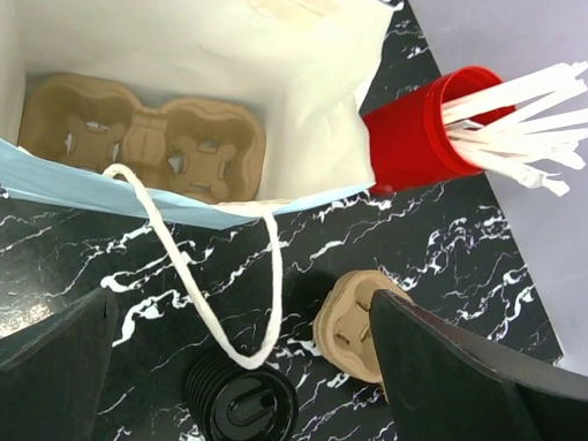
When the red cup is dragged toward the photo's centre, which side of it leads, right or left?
Left.
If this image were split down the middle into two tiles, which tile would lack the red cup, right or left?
Left.
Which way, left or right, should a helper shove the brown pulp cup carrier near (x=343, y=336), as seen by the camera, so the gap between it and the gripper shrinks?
Left.
